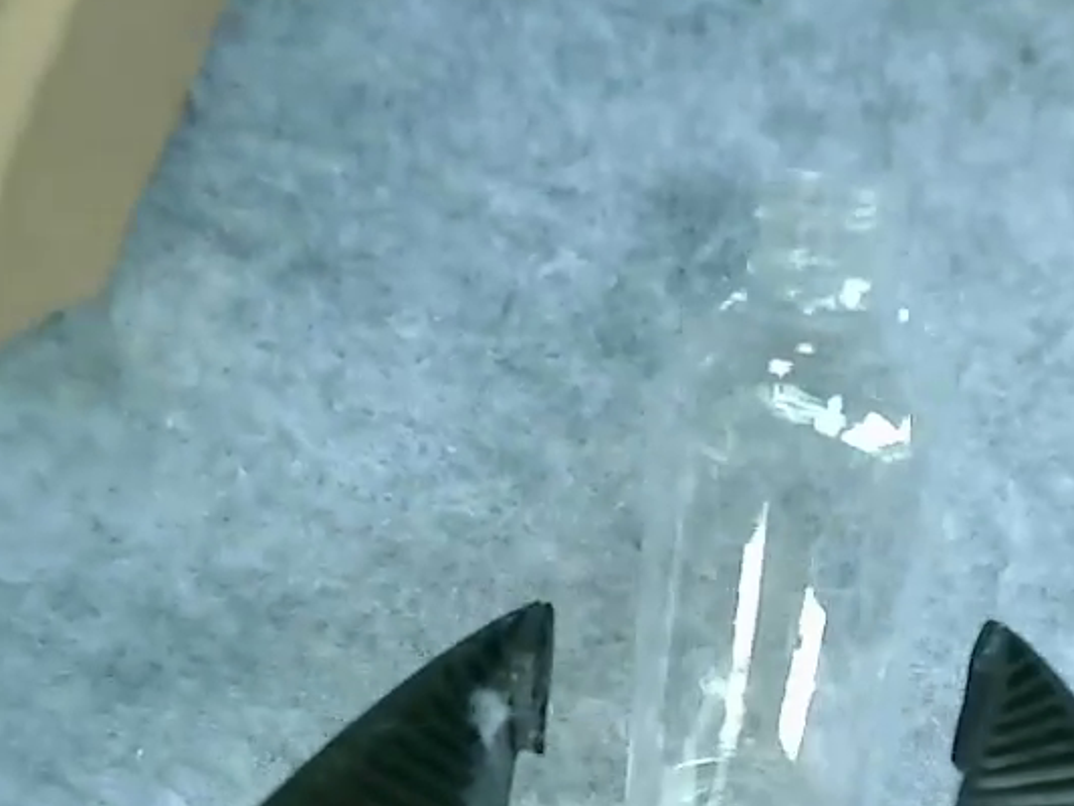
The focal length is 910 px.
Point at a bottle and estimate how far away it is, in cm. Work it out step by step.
Location: (782, 497)
Edges: (642, 548), (906, 569)
Size in the image = √((906 - 642)² + (569 - 548)²) = 265 px
Physical size ≈ 4.5 cm
Distance from the camera = focal length · physical size / size in the image = 910 · 4.5 / 265 = 15.5 cm
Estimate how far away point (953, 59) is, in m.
0.12
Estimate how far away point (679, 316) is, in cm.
13.9
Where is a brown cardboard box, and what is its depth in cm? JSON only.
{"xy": [85, 63], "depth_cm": 9.5}
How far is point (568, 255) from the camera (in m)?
0.14
